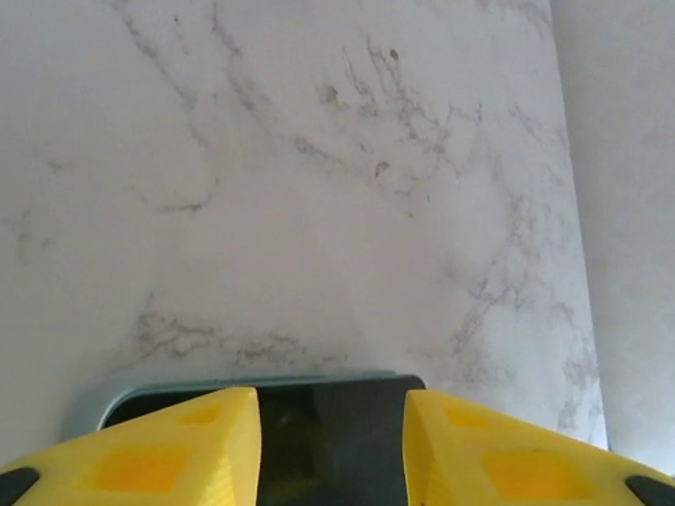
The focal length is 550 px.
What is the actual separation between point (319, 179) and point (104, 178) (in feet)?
0.310

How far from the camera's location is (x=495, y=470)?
7.1 centimetres

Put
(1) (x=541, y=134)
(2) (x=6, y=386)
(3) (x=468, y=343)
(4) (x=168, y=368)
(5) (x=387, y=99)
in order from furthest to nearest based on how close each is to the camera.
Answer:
1. (1) (x=541, y=134)
2. (3) (x=468, y=343)
3. (5) (x=387, y=99)
4. (4) (x=168, y=368)
5. (2) (x=6, y=386)

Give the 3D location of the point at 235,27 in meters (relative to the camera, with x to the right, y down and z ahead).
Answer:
(-0.035, -0.078, 0.188)

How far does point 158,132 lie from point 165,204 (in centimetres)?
2.1

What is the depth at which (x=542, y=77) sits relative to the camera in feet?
1.754

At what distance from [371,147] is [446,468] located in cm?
20.2

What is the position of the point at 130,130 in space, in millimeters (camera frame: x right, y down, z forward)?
(-57, -34, 150)

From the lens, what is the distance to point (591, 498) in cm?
6.1

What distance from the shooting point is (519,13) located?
48.7 centimetres

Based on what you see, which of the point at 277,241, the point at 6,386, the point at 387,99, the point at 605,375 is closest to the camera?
the point at 6,386

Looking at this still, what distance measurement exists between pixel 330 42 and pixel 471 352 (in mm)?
193

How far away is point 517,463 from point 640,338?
0.635 m

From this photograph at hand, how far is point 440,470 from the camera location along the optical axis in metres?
0.068

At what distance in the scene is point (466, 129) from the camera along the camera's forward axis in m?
0.354

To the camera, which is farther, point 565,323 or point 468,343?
point 565,323

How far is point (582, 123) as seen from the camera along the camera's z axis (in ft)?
2.059

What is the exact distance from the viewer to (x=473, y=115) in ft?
1.201

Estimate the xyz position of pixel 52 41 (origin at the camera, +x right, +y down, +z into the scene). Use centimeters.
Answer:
(-7.1, -5.3, 13.4)

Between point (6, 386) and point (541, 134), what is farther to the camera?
point (541, 134)

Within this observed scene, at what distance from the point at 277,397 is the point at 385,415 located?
6.7 centimetres

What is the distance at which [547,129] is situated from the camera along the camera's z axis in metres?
0.525

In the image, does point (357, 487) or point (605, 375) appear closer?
point (357, 487)
